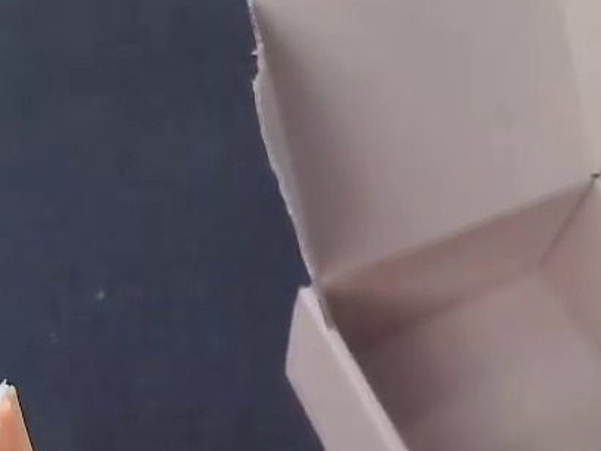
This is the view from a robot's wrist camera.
<question>By what amount is point 223,58 deeper than point 585,202?</question>
<answer>Approximately 13.5 cm.</answer>
<question>Find the depth of point 155,105.</question>
<answer>Approximately 51.3 cm.</answer>
<question>For this image, determine the depth of point 324,152.</question>
<answer>Approximately 33.2 cm.</answer>
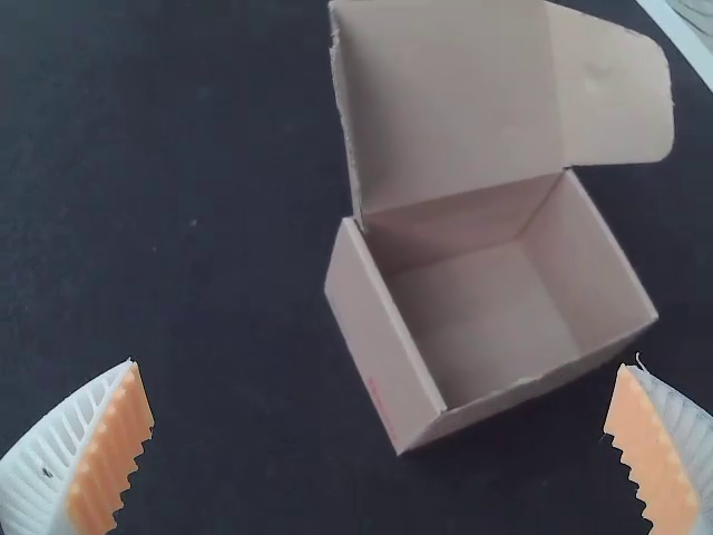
<question>By what amount is point 574,476 deeper than point 250,516?</question>
<answer>Approximately 6.2 cm.</answer>
<question>Find the depth of point 631,26.</question>
<answer>Approximately 76.3 cm.</answer>
<question>For this image, determine the depth of point 566,233.</question>
<answer>Approximately 43.0 cm.</answer>
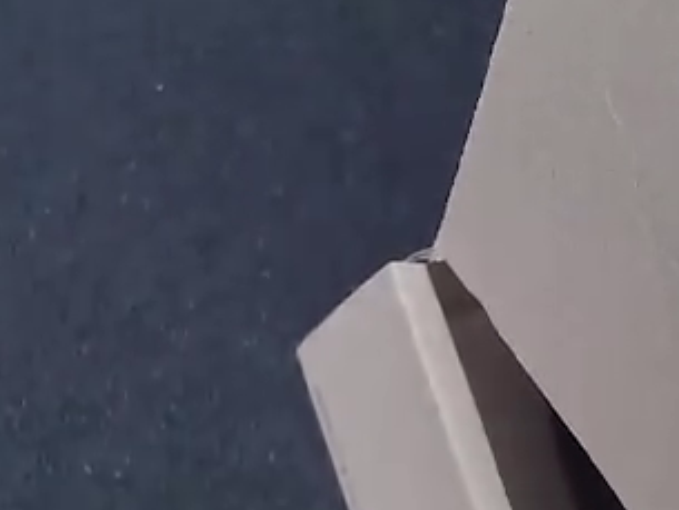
<question>Find the depth of point 395,315.</question>
<answer>Approximately 18.8 cm.</answer>
<question>For this image, determine the depth of point 368,508.</question>
<answer>Approximately 24.5 cm.</answer>
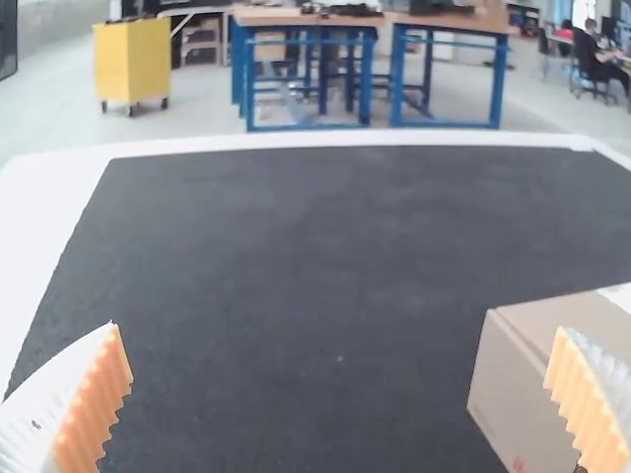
<question>Find the depth of point 15,360.</question>
<answer>Approximately 41.5 cm.</answer>
<question>For this image, determine the depth of point 6,191.</question>
<answer>Approximately 80.0 cm.</answer>
